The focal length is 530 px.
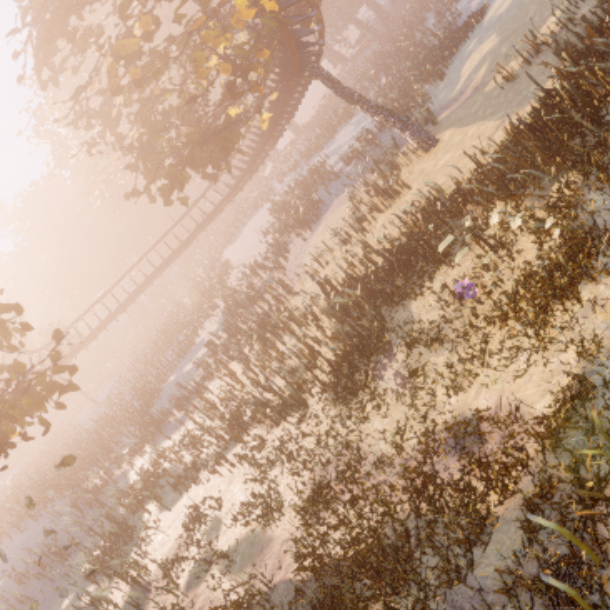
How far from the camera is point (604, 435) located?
7492 mm

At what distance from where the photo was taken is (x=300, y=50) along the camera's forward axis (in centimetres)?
2175

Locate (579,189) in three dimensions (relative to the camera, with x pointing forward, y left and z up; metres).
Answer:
(12.03, -5.87, 2.46)

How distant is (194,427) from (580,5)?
21758 millimetres

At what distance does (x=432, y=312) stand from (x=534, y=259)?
122 inches

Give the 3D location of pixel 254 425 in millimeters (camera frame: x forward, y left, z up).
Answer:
(18376, 1834, -4265)

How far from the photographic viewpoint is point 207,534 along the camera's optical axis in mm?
15331

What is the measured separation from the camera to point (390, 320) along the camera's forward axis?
52.5ft

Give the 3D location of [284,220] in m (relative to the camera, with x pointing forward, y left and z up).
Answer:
(34.94, 1.48, 5.37)

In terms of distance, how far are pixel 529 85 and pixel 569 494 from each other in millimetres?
16744

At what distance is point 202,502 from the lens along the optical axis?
16.9m

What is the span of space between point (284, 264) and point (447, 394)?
19.5 m

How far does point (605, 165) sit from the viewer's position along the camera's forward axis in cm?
1184

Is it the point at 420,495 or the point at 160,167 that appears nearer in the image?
the point at 420,495

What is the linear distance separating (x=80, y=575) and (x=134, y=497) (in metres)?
3.40

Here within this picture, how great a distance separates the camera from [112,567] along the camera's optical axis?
18404mm

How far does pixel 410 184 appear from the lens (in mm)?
23431

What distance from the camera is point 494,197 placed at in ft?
53.6

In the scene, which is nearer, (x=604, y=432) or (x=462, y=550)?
(x=604, y=432)

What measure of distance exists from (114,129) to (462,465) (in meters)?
22.5

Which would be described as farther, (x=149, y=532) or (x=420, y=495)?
(x=149, y=532)

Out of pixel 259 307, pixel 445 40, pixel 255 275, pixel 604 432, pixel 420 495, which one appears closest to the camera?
pixel 604 432

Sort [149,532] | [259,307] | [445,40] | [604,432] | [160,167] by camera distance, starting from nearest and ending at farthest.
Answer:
[604,432] < [149,532] < [160,167] < [259,307] < [445,40]
